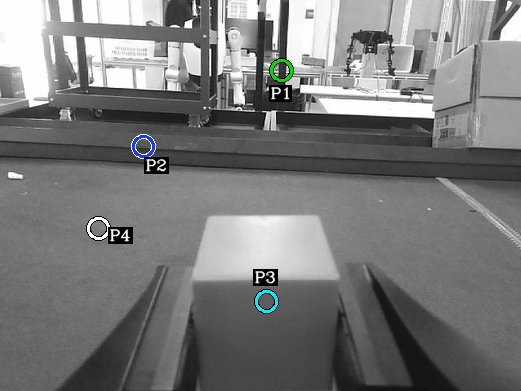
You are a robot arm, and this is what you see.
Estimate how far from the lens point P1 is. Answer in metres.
2.006
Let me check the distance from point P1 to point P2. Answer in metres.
1.162
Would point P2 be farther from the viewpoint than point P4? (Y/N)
Y
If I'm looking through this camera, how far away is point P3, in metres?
0.088
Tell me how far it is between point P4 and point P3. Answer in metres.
0.673
